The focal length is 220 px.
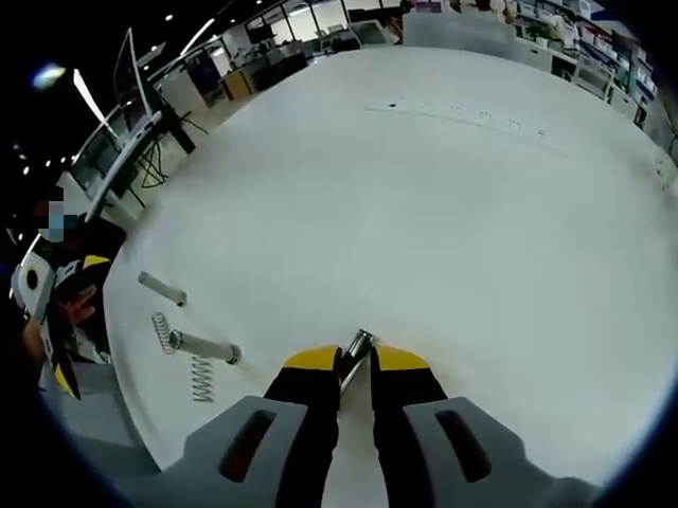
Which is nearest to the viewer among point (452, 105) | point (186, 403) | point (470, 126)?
point (186, 403)

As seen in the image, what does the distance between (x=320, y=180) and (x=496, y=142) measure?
206 millimetres

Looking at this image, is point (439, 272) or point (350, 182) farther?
point (350, 182)

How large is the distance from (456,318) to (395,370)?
62 mm

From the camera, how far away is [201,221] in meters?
0.248

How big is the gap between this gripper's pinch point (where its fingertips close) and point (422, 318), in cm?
4.6

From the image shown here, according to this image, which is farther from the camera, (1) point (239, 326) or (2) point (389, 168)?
(2) point (389, 168)

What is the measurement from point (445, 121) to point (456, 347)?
0.849 ft

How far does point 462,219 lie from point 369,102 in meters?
0.265

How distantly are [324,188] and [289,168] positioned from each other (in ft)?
0.228

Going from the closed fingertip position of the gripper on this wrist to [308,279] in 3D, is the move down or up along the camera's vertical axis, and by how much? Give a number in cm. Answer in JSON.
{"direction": "up", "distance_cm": 3.9}

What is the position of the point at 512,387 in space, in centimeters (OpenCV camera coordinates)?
(9.9, 8.4, 8.8)

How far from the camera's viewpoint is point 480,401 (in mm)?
91

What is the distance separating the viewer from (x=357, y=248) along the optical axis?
16.8 centimetres

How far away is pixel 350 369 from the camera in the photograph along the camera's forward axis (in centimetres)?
11.7

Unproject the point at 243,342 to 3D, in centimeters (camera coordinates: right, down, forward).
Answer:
(-8.1, 7.2, 14.8)

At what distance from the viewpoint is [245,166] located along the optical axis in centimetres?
28.7

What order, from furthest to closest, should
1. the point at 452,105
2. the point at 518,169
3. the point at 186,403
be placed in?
the point at 452,105 > the point at 518,169 > the point at 186,403

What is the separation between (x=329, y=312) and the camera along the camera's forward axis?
146 mm

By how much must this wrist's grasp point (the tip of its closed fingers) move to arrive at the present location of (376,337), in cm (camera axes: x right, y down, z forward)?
(1.3, -0.7, 0.5)

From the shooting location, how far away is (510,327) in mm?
109

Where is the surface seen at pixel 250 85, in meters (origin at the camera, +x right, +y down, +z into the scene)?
(-2.035, -3.398, 3.408)

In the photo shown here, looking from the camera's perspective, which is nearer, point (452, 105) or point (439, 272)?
point (439, 272)

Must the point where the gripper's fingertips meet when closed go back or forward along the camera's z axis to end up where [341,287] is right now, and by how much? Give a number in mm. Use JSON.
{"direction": "forward", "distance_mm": 29}

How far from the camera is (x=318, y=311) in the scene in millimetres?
149

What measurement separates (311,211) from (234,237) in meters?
0.088

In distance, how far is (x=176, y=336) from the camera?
9.7 centimetres
